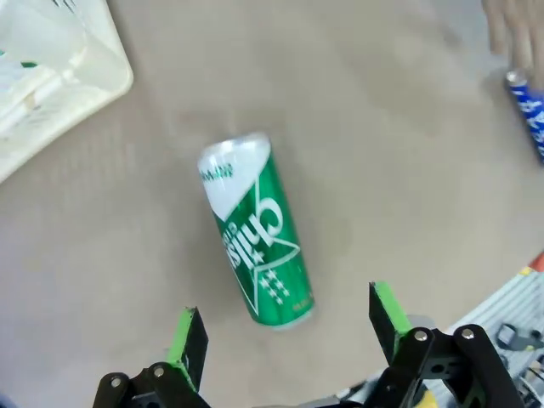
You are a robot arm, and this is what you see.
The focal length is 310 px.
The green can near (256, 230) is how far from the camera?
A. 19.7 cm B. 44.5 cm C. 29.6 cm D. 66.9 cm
A
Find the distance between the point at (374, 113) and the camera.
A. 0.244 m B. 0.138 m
A
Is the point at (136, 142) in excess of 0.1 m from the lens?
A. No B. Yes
B
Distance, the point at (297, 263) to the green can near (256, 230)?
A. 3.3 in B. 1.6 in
B
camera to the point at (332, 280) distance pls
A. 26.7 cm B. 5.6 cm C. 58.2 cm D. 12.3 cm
A
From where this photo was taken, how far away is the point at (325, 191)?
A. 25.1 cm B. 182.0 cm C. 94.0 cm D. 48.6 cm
A
